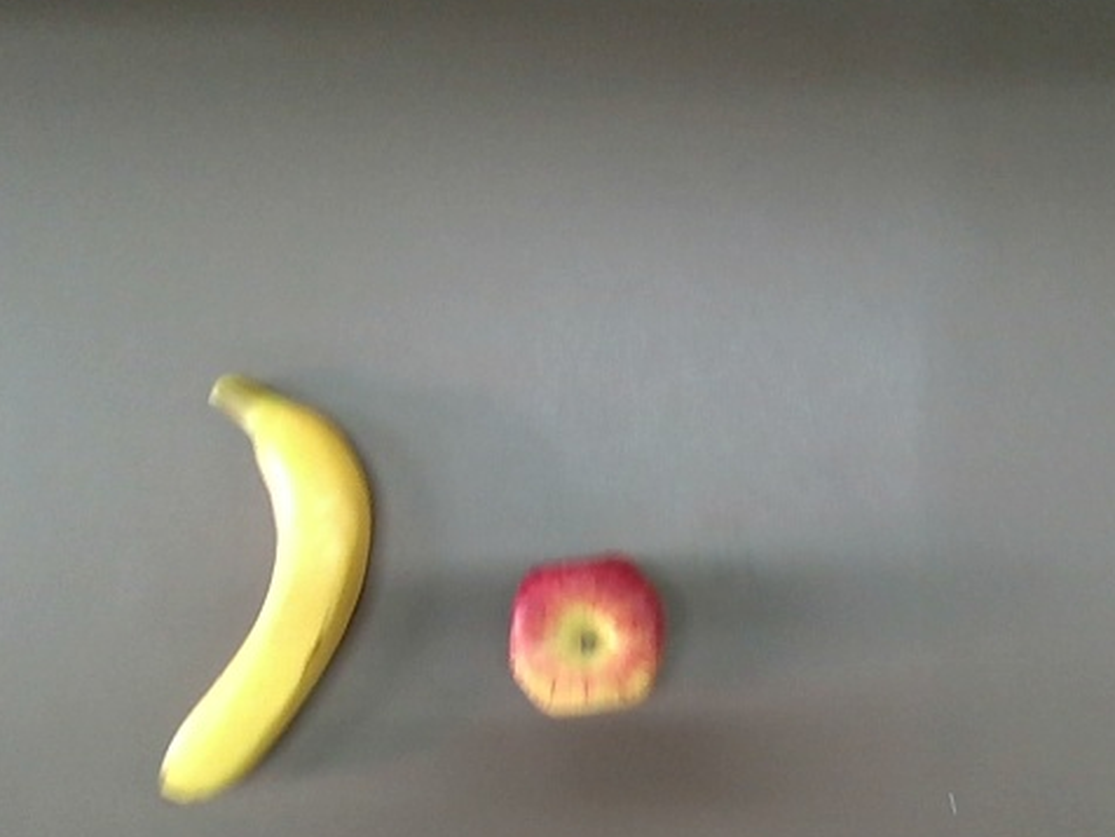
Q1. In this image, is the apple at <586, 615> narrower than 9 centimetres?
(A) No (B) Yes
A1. B

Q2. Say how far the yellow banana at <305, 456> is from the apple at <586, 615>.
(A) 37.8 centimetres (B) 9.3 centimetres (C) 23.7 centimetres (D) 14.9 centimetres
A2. D

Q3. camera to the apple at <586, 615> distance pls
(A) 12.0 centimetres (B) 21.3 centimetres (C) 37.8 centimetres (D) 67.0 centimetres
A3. C

